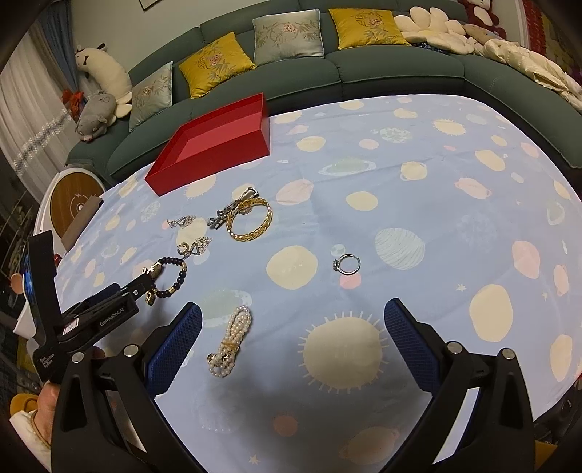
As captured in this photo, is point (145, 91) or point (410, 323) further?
point (145, 91)

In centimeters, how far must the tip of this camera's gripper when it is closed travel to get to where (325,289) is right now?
6.8

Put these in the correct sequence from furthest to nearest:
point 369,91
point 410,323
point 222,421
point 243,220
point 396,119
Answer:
point 369,91 > point 396,119 > point 243,220 > point 222,421 > point 410,323

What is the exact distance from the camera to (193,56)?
1.000 meters

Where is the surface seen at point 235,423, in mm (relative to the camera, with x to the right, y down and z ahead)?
(-46, 155, 132)

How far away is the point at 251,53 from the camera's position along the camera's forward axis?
3.376ft

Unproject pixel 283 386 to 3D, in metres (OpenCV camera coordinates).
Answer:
(-0.006, 0.118, 0.146)

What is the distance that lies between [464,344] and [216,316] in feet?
0.735

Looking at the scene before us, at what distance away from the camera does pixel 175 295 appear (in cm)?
23.0

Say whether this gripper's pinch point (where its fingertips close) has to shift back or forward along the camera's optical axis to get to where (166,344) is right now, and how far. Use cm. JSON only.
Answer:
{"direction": "back", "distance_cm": 5.7}

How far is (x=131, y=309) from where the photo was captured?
0.152m

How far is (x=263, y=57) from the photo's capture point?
100.8 cm

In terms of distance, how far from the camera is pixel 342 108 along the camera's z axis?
1.318ft

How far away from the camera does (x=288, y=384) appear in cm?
14.7

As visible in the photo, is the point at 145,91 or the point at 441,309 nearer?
the point at 441,309

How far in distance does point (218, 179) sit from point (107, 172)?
131.3 centimetres

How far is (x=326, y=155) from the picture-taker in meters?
0.309

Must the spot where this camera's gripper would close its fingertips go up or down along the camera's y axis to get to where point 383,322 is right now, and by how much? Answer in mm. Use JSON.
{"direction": "down", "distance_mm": 32}

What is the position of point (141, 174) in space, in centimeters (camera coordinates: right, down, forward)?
(-40.9, -16.8, 49.6)

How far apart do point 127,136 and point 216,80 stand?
77.3 cm

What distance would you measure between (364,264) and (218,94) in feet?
3.611

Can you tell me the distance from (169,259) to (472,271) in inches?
13.50

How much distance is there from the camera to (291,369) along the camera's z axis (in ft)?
0.506

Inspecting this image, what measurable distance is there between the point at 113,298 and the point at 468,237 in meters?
0.338

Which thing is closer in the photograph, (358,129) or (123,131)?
(358,129)

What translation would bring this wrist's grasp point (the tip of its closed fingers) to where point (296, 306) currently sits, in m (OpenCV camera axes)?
(0.003, 0.025, 0.058)

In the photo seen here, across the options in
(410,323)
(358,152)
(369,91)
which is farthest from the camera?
(369,91)
